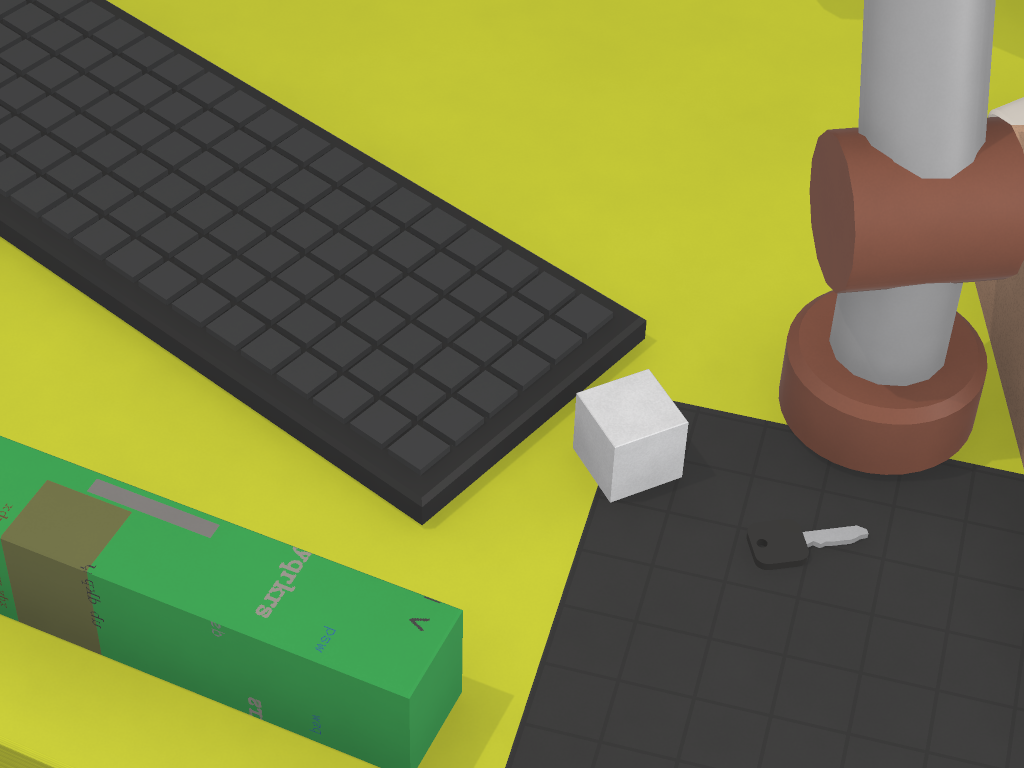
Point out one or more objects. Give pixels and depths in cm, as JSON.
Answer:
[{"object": "key", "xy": [793, 542], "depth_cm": 78.6}, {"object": "cube", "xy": [629, 435], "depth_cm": 78.4}]

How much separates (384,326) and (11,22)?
0.256m

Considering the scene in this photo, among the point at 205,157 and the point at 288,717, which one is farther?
the point at 205,157

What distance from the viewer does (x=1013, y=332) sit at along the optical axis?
0.832m

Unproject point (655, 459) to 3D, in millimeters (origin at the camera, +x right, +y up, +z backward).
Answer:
(52, -27, -796)

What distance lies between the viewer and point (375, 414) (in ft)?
2.648

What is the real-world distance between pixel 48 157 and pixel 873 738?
416mm

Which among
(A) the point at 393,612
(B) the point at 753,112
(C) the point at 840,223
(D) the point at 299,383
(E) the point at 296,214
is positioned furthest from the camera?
(B) the point at 753,112

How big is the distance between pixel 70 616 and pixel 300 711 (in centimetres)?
8.8

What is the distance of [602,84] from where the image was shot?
0.976m

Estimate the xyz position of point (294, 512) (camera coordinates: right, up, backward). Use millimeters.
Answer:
(-79, -47, -795)

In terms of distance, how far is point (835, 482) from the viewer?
811mm

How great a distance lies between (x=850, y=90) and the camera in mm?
978

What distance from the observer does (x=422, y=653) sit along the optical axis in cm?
69.5

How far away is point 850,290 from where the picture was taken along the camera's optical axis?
29.91 inches

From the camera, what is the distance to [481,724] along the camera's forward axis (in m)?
0.732

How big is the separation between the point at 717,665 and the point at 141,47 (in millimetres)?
397

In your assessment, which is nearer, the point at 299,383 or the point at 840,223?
the point at 840,223
